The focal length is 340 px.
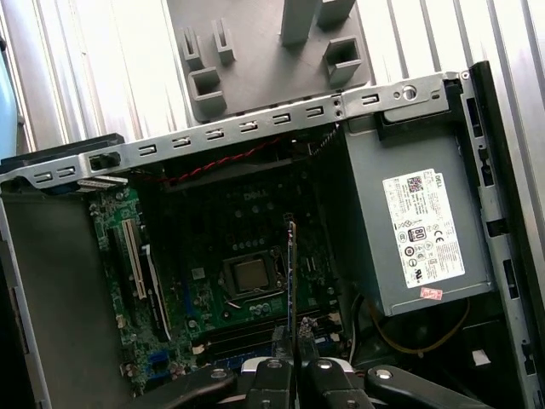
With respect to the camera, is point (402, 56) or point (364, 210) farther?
point (402, 56)

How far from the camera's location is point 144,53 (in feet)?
1.250

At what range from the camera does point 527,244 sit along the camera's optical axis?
0.220 metres

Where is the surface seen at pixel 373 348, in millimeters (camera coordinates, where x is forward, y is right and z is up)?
(385, 117, -159)

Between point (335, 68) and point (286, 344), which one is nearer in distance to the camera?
point (286, 344)

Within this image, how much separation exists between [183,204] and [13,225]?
6.08 inches

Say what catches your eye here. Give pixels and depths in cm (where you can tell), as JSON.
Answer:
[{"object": "processor socket", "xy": [249, 274], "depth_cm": 36.8}, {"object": "grey power supply", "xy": [417, 221], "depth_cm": 23.4}, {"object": "ram", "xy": [291, 282]}]

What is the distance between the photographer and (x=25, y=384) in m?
0.216

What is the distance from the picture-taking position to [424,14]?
389 millimetres

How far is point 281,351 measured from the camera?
137 mm

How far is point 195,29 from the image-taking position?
1.237 feet

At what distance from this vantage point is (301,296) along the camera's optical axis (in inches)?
14.80

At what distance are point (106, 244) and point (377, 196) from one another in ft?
0.959

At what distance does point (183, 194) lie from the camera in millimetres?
371

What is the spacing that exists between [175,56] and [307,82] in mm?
153

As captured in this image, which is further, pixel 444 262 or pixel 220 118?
pixel 220 118

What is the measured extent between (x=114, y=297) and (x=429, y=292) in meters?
0.316

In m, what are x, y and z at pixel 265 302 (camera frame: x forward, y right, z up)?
(0.374, -0.007, -0.103)
